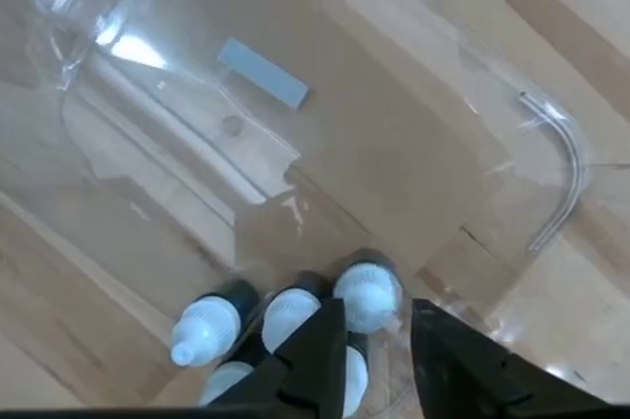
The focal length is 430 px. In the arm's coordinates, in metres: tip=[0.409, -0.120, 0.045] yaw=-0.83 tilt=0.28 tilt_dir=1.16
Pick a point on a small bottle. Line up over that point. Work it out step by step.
Small bottle: at (207, 328)
Where the gripper would land: (384, 300)
Offset right in the picture ≈ -0.052 m
Offset up in the picture ≈ -0.009 m
Picture right, in the arm's axes = (cos(yaw), sin(yaw)) = (cos(-0.83), sin(-0.83)) = (0.675, -0.738)
Picture up, in the arm's axes = (-sin(yaw), cos(yaw)) = (0.738, 0.675)
Move = offset right × picture right + offset up × picture up = -0.052 × (0.675, -0.738) + (-0.009) × (0.738, 0.675) = (-0.042, 0.032) m
Goal = tip + move = (0.409, -0.120) + (-0.042, 0.032) = (0.367, -0.088) m
Length of the move = √((-0.042)² + 0.032²) = 0.053 m
Lined up before the move (within 0.02 m)? 0.053 ≥ 0.02, so no
